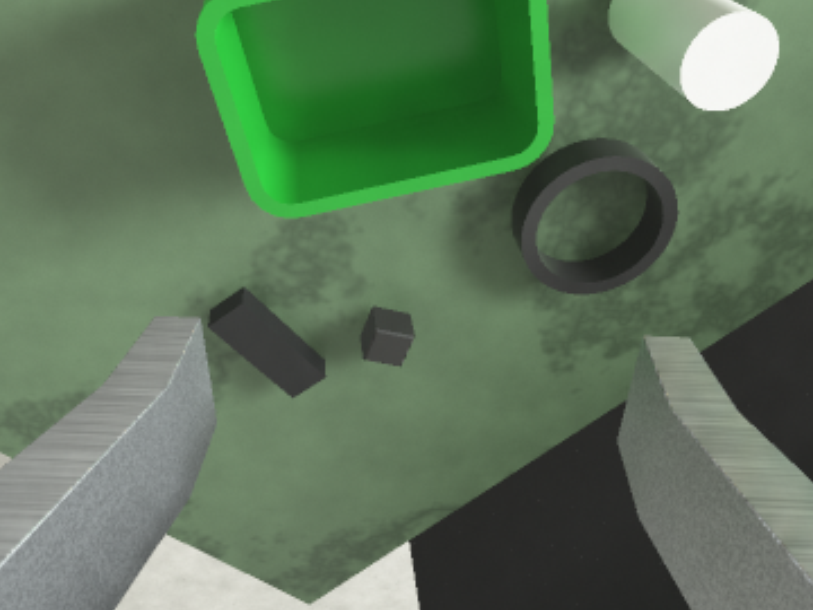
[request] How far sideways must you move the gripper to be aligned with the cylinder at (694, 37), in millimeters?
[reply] 109 mm to the right.
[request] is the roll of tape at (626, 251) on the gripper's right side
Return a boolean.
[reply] True
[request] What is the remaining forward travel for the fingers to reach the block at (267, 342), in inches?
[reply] 10.1 in.
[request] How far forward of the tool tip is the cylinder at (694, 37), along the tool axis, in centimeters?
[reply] 21.6 cm.
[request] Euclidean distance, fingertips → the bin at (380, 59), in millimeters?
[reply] 279 mm.
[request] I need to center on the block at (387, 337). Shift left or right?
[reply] Left.
